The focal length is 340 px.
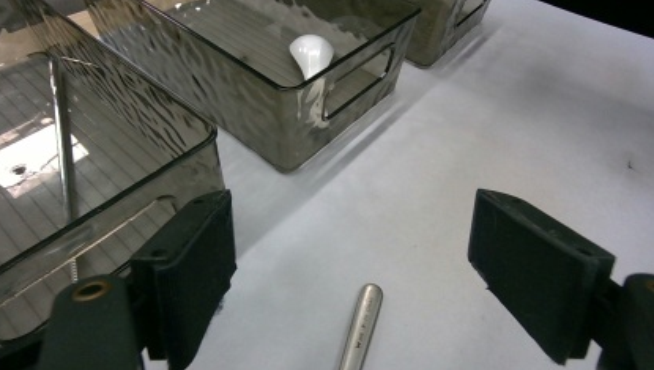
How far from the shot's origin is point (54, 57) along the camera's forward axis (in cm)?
29.6

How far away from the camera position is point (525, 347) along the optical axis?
0.628 feet

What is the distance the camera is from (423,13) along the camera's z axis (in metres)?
0.311

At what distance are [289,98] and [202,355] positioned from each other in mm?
145

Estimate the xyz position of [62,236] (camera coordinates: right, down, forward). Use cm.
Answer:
(-10.0, 2.0, 12.7)

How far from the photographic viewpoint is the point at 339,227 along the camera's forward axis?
0.228 meters

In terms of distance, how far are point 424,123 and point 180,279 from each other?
268 millimetres

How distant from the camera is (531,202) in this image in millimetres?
255

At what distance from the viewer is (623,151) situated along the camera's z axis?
0.297 metres

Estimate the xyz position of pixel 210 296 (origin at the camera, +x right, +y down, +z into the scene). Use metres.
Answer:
(-0.028, 0.027, 0.082)

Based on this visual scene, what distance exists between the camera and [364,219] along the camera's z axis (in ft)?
0.766

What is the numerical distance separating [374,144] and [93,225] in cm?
19.9

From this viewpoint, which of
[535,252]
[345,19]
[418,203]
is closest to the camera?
[535,252]

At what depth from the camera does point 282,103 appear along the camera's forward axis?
196 mm

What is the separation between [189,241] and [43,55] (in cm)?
34.8

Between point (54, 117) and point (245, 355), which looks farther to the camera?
point (54, 117)

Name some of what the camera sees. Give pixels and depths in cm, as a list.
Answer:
- metal handle (360, 328): 18.8 cm

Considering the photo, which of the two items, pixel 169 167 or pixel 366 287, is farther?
pixel 366 287
